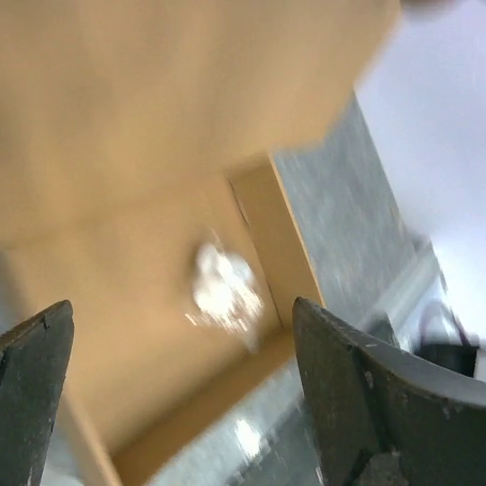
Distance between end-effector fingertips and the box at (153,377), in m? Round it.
0.23 meters.
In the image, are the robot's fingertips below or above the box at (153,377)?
Above.
